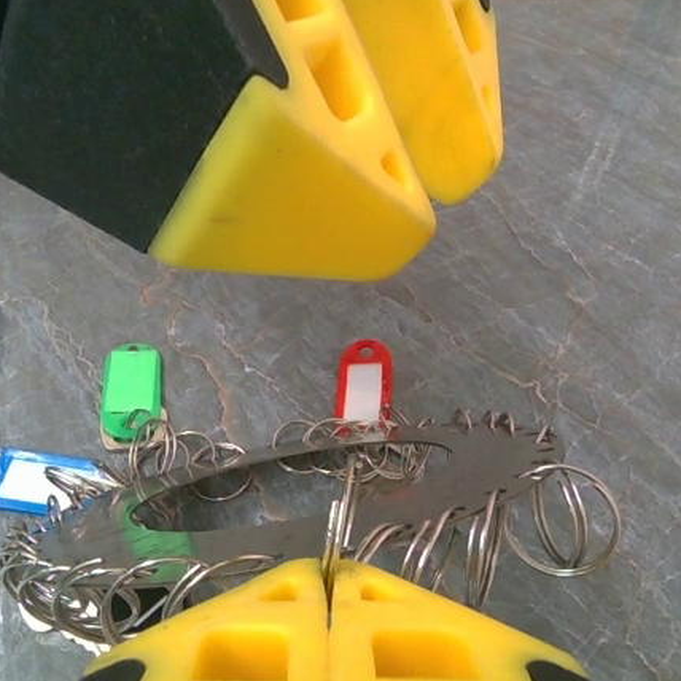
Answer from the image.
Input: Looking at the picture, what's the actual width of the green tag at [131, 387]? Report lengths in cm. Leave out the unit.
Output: 2.2
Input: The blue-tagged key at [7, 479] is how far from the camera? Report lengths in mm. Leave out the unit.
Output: 214
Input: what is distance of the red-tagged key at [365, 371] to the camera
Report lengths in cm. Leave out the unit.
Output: 25.7
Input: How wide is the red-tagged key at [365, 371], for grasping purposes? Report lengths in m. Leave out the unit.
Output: 0.021
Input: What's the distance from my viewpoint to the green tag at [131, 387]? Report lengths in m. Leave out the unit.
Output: 0.242
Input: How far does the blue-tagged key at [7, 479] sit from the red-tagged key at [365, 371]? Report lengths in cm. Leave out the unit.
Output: 13.8
